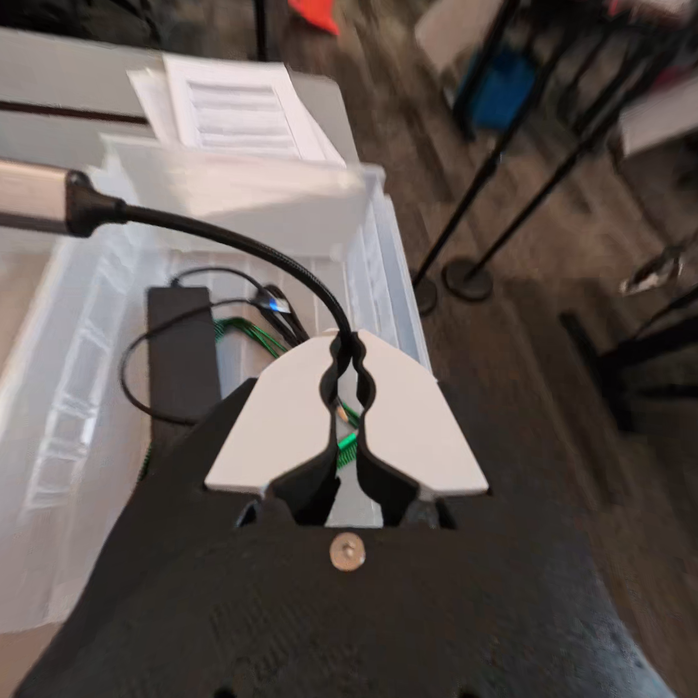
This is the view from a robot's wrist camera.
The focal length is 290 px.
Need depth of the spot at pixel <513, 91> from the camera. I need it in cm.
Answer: 180.4 centimeters
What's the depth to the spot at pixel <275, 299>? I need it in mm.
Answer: 264 millimeters
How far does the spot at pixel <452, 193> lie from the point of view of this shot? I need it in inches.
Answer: 63.6 inches
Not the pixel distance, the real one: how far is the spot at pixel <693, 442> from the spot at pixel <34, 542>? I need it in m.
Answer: 1.936 meters
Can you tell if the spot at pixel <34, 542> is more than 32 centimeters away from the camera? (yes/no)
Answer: no
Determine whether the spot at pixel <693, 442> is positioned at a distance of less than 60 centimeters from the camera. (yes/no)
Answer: no
